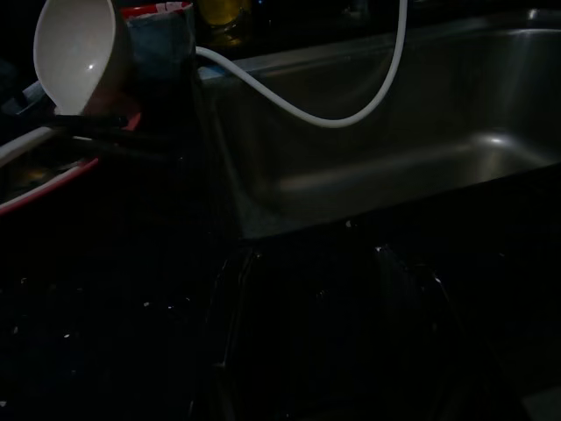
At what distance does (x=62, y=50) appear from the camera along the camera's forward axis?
0.24 m

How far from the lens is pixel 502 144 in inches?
23.25

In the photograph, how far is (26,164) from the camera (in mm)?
203

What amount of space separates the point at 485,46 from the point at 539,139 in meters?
0.17

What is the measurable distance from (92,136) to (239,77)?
0.31 m

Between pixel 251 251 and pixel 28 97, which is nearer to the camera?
pixel 251 251

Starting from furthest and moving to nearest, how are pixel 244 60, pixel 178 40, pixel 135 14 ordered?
pixel 244 60 > pixel 135 14 > pixel 178 40

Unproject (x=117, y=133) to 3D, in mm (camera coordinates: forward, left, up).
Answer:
(197, 92, 41)

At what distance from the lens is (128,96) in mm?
250

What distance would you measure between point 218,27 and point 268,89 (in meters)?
0.11

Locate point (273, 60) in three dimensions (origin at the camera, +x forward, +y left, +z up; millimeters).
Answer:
(495, 13, 206)

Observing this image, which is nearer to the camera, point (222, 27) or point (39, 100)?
point (39, 100)

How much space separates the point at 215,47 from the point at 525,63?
461mm

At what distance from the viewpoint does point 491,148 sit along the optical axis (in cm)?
59.8

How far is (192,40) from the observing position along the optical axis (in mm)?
309

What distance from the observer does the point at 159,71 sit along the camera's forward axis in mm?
297

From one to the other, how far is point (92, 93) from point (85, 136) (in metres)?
0.03

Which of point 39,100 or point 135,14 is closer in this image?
point 39,100

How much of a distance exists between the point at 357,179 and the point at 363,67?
0.17m

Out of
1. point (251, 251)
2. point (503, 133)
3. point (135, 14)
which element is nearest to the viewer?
point (251, 251)

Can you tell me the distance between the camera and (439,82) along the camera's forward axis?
21.87 inches

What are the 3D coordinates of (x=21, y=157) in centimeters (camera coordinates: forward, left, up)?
(19.7, 14.5, 2.8)

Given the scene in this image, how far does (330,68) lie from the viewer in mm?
506
